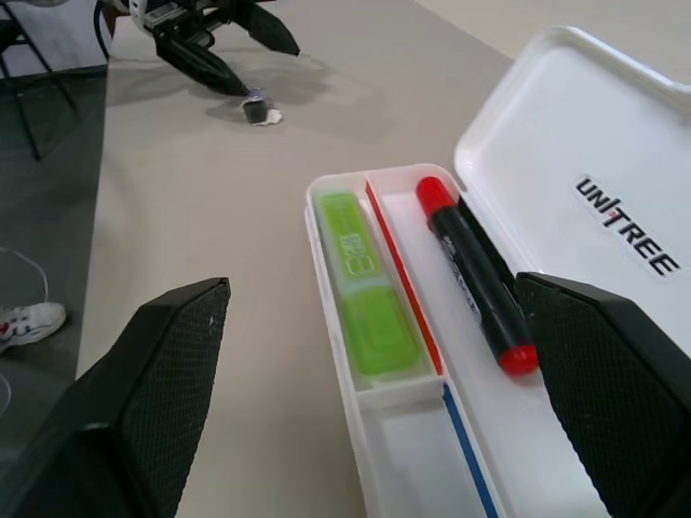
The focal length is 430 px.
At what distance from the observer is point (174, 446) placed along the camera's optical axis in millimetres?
69

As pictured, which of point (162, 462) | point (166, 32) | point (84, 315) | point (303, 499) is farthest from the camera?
point (166, 32)

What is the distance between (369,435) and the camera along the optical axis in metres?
0.168

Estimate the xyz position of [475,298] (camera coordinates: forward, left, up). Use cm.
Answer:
(19.7, -6.3, -1.8)

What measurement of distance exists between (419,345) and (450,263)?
5.8 centimetres

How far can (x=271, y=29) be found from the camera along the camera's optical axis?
353 millimetres

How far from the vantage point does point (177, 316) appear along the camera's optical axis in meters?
0.074

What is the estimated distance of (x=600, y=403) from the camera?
0.071 m

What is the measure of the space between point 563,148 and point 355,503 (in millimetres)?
177

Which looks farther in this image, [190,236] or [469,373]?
[190,236]

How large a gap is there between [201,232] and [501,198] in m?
0.174

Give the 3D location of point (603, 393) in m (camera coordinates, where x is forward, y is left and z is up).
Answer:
(0.070, -0.044, -0.022)

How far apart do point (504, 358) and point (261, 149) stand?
0.731 ft

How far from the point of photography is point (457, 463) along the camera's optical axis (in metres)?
0.159

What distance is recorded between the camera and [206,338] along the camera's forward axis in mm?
88

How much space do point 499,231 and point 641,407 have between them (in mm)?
169

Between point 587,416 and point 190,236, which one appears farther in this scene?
point 190,236

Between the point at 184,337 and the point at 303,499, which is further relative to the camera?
the point at 303,499

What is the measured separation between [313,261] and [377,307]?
0.059 metres

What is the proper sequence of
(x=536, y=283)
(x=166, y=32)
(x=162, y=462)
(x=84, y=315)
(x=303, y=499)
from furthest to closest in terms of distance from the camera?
1. (x=166, y=32)
2. (x=84, y=315)
3. (x=303, y=499)
4. (x=536, y=283)
5. (x=162, y=462)

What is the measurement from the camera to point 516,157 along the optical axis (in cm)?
22.5

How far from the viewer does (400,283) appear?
20.6 centimetres

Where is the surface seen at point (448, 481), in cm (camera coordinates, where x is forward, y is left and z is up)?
(15.5, -4.0, -8.2)
